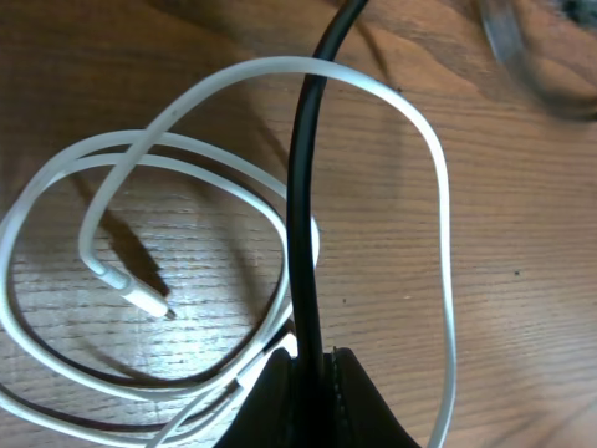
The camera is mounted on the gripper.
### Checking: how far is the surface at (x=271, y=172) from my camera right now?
Depth: 5.1 in.

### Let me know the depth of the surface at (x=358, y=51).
Around 5.0 in.

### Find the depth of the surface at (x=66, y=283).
Looks like 4.6 in.

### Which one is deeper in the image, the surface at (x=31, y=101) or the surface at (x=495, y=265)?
The surface at (x=495, y=265), by depth.

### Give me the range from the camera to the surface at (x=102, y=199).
Looks like 4.4 in.

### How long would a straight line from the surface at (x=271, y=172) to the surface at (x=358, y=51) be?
The distance is about 1.8 in.

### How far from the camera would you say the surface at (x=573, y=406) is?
I'd estimate 10.4 in.

